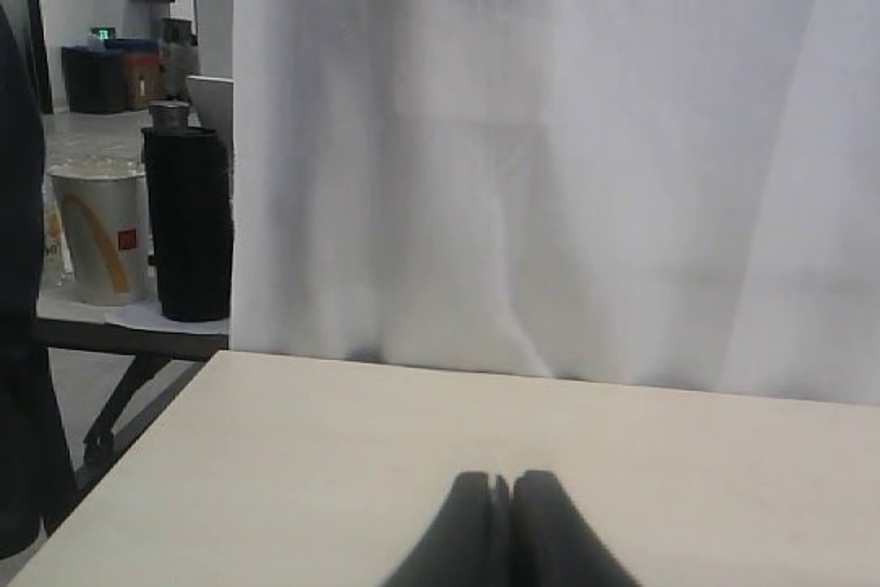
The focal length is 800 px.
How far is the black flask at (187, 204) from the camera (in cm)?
80.4
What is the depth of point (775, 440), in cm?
63.9
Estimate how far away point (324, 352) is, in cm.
70.9
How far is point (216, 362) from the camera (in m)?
0.69
